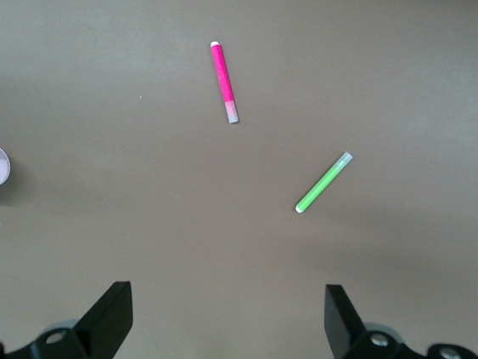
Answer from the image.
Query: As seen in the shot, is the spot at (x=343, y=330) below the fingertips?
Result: Yes.
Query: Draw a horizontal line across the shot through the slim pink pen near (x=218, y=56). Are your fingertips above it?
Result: No.
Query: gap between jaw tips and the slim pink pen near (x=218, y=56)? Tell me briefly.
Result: The slim pink pen near (x=218, y=56) sits 44.6 cm from the gripper's fingertips.
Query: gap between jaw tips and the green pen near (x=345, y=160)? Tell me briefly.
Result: The green pen near (x=345, y=160) sits 42.8 cm from the gripper's fingertips.
